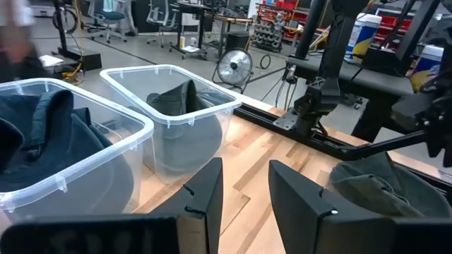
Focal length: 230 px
Question: to reach the bins near column 185, row 142 do the jaws go right?
Answer: no

Question: How much more must the gripper move forward for its fingers to be level with the bins near column 185, row 142?
Answer: 0.281 metres forward.

